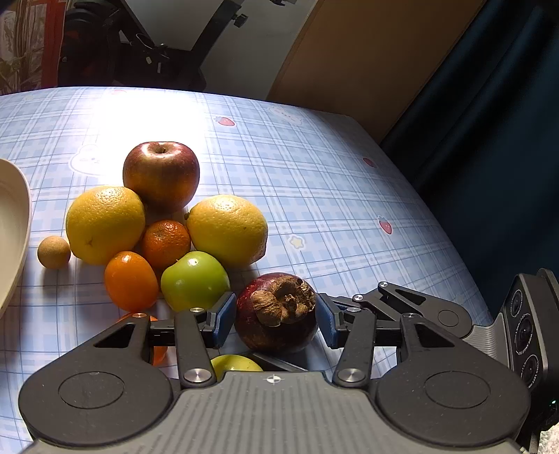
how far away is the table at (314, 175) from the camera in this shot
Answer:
Somewhere near 0.324 meters.
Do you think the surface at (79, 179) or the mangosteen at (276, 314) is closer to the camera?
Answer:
The mangosteen at (276, 314) is nearer.
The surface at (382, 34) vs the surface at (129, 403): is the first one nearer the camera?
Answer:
No
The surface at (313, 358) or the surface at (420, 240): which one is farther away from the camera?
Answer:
The surface at (420, 240) sits farther back.
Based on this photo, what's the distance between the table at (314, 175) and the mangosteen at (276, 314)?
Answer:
Somewhere around 0.230 meters.
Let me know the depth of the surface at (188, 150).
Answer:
Its depth is about 0.179 meters.
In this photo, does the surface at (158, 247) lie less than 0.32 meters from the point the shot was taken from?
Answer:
Yes
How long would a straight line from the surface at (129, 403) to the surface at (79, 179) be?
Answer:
That's roughly 0.218 meters.
